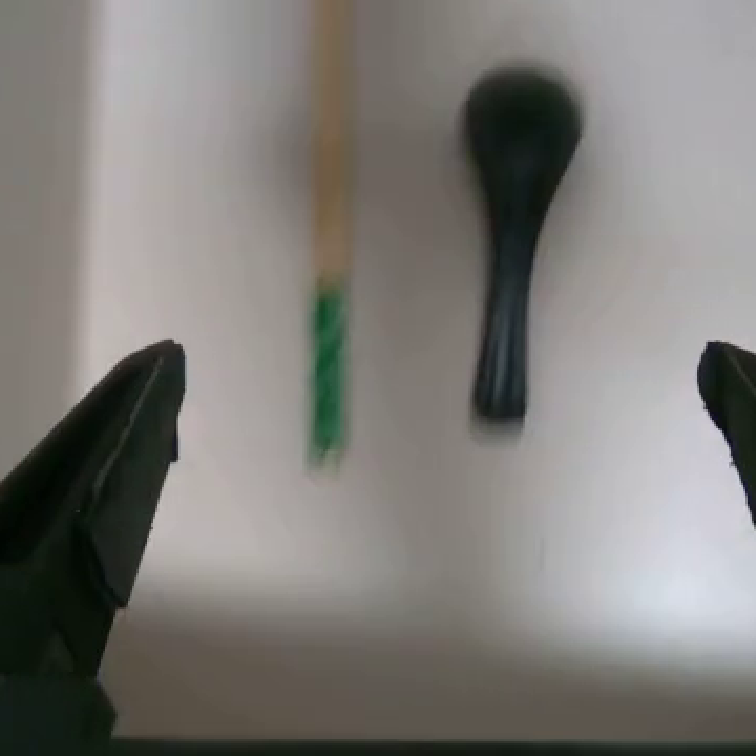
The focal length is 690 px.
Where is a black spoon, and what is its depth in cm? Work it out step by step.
Pixel: (521, 114)
Opposite edges: (522, 70), (522, 418)
Span in pixels = 418 − 70 = 348 px
Real span ≈ 13.1 cm
Distance from the camera = focal length × real span ÷ span in pixels = 690 × 13.1 ÷ 348 = 26.0 cm
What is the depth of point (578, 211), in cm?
26.5
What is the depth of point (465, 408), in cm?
27.6
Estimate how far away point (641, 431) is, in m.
0.267
